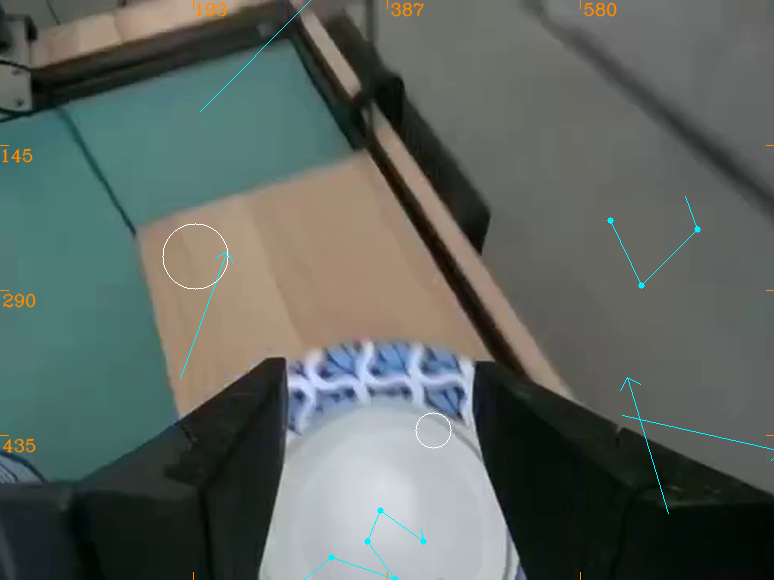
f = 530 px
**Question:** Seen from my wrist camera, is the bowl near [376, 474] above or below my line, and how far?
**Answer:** down by 4.9 inches

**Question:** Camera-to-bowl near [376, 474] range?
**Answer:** approximately 10.5 inches

